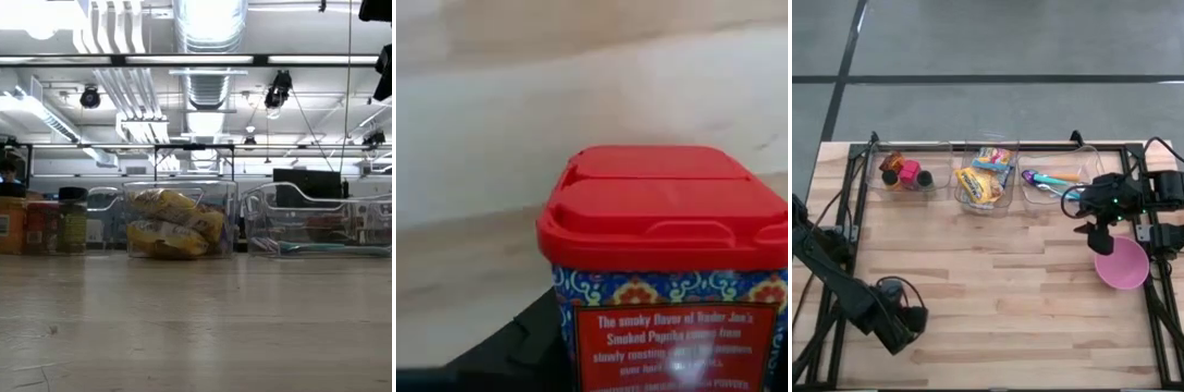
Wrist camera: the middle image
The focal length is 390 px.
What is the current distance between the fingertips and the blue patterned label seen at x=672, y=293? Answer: around 4.9 centimetres
